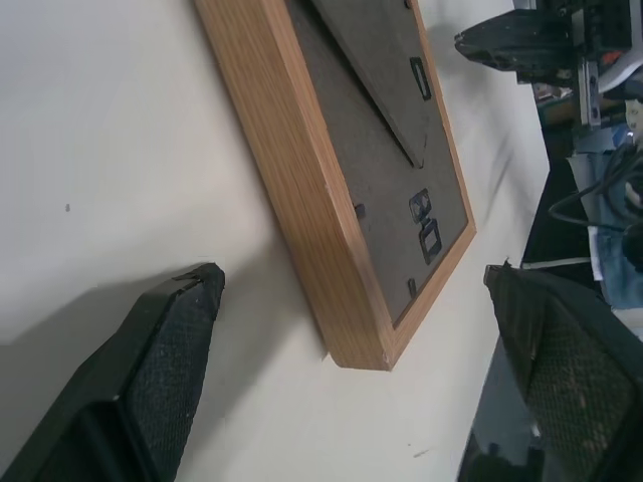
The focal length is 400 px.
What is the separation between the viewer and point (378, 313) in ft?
0.376

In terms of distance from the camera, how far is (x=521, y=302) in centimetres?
8.5

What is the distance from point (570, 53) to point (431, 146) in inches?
4.88

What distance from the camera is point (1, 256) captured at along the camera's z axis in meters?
0.070

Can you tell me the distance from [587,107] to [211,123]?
222 mm

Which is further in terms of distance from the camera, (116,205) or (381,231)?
(381,231)

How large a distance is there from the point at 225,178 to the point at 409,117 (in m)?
0.081

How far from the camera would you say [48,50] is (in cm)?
7.7

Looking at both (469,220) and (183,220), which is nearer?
(183,220)

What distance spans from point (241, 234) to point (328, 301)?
0.032 metres

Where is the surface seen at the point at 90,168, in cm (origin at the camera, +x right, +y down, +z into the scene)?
(-4.8, -1.6, 8.2)

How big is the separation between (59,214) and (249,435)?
0.073 m

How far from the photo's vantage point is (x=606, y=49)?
21.4 cm

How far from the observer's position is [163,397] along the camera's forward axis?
0.068m

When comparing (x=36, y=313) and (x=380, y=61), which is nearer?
(x=36, y=313)

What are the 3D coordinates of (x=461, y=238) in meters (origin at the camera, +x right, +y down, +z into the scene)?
(0.069, -0.002, 0.195)

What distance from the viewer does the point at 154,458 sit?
64 millimetres

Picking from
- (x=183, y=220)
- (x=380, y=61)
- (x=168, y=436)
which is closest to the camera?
(x=168, y=436)

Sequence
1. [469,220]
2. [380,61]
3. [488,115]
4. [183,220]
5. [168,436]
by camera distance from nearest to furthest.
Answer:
[168,436] < [183,220] < [380,61] < [469,220] < [488,115]

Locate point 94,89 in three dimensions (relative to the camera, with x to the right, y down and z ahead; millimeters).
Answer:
(-49, -33, 84)

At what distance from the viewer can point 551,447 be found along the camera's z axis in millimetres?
75

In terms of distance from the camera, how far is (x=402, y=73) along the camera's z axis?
6.07 inches

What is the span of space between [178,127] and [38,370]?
0.206 feet
